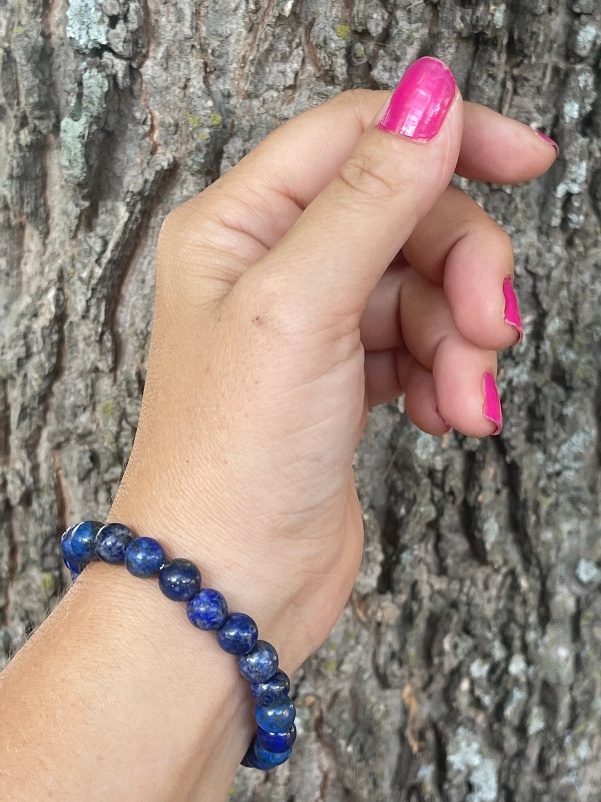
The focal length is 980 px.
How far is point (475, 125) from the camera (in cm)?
22.8
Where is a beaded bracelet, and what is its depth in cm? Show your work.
Pixel: (205, 619)
Edges: (97, 520), (294, 739)
Size in pixels = sqrt((294 - 97)^2 + (739 - 520)^2) = 295 px
Actual size ≈ 6.2 cm
Depth = focal length * actual size / size in pixels = 980 * 6.2 / 295 = 20.6 cm
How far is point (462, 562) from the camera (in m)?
0.292
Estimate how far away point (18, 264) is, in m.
0.267
